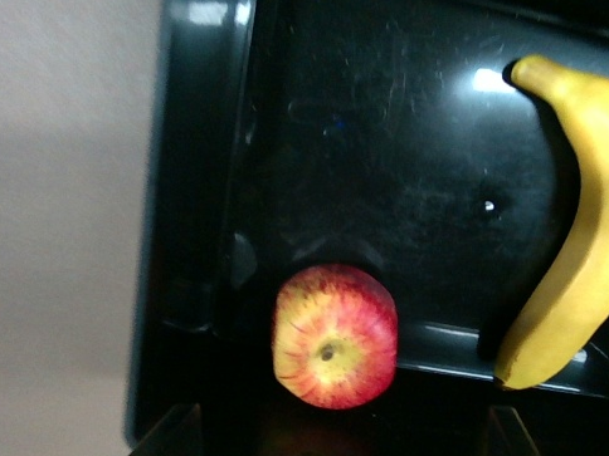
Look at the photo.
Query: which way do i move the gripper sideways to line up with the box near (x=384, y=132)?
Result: Right.
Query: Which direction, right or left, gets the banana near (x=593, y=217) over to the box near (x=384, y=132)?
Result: Left.
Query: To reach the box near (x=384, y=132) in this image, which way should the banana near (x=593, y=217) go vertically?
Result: Up.
